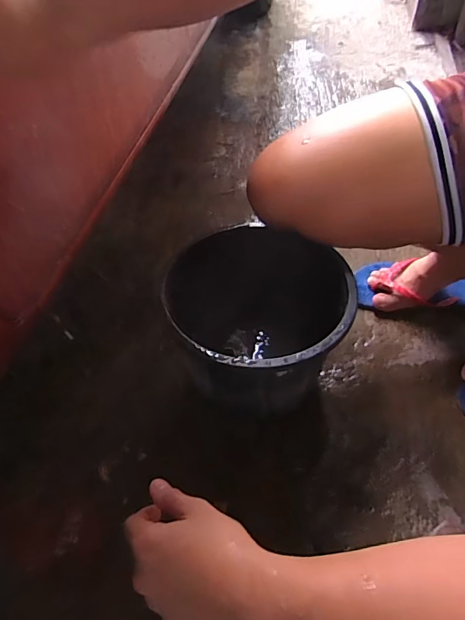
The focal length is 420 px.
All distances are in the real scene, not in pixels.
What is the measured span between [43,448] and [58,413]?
0.057 metres

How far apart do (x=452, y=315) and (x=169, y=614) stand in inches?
27.60

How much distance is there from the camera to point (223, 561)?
0.322 metres

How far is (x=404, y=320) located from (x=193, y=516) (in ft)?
1.948

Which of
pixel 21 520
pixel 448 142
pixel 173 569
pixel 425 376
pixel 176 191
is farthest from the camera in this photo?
pixel 176 191

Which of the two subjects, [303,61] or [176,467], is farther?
[303,61]

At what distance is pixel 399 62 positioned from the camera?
1448 mm

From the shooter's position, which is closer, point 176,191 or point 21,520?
point 21,520

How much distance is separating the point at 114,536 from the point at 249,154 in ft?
3.324

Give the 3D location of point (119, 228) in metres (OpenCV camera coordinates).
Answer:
(-0.242, -0.175, 0.900)

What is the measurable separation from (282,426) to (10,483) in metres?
0.411

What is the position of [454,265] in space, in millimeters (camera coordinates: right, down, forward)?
(394, -79, 744)

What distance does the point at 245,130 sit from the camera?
127.8cm

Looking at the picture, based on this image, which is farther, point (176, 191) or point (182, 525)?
point (176, 191)

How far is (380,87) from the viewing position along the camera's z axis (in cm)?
139.3

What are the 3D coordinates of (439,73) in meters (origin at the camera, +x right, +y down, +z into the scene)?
(0.707, -0.807, 1.427)

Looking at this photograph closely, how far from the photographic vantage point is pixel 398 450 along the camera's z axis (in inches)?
25.31

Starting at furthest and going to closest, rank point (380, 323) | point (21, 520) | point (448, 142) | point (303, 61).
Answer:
1. point (303, 61)
2. point (380, 323)
3. point (21, 520)
4. point (448, 142)

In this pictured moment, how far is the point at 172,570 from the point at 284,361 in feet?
0.803

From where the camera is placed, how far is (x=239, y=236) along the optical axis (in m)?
0.664

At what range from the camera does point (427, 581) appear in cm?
27.9

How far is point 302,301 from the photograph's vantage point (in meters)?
0.710

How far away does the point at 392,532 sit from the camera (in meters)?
0.569
